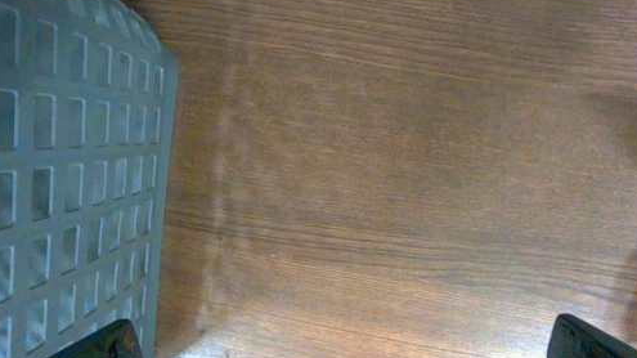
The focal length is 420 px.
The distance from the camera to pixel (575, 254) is 12.8 inches.
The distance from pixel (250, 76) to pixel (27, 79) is 7.3 inches.
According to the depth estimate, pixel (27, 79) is 8.2 inches from the camera.
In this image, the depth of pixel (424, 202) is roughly 13.7 inches.
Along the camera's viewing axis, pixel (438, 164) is 13.5 inches out.
